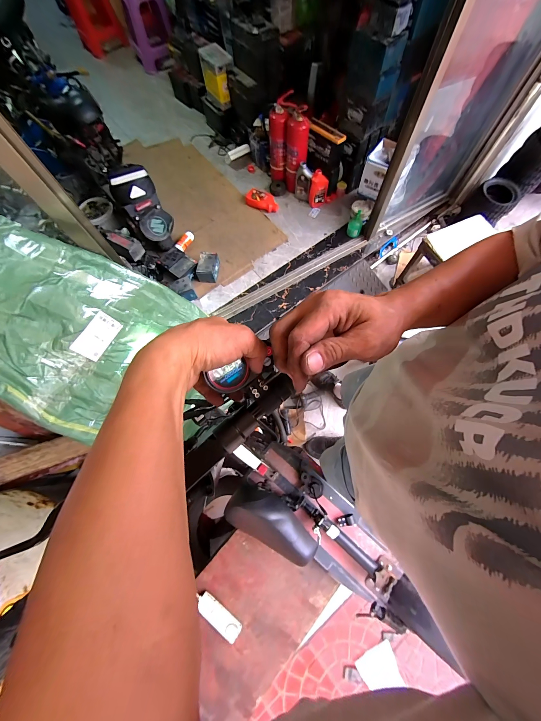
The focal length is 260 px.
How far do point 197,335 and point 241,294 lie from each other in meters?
1.341

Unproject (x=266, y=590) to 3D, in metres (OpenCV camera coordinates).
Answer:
(-0.011, 0.726, 0.857)

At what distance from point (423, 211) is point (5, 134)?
6.559 ft

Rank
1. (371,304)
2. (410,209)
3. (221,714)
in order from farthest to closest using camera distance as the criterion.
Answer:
(410,209)
(221,714)
(371,304)

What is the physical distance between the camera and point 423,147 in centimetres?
145.3

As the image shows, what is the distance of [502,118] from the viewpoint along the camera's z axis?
1.320 m

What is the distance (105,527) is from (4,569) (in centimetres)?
73.4

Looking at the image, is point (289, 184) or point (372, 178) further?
point (289, 184)

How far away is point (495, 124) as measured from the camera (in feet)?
4.414

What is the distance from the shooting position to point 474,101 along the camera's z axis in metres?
1.293

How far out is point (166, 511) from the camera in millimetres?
148

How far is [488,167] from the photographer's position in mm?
1530

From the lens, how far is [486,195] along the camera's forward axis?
5.018ft

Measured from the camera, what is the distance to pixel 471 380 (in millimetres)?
253

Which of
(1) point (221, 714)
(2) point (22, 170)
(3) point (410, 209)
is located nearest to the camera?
(2) point (22, 170)

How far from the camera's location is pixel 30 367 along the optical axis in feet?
2.201

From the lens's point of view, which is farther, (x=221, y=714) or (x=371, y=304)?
(x=221, y=714)

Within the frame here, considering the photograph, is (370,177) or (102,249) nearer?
(102,249)

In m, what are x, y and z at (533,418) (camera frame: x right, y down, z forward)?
(0.176, 0.038, 0.175)

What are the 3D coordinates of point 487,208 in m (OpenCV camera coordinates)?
(1.318, -0.929, 1.552)

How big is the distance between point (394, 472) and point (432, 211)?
2055 millimetres

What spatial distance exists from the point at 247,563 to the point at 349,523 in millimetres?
357

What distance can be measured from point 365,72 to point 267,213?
2.601 feet
